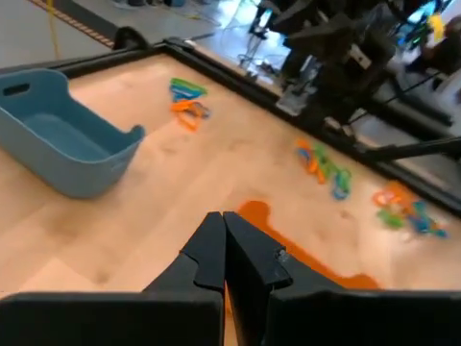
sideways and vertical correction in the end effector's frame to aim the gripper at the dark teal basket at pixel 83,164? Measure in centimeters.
left 10.4, down 2.7
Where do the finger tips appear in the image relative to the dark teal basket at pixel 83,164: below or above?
below
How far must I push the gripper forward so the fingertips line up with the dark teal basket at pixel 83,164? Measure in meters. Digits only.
0.160
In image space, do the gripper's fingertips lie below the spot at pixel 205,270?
no
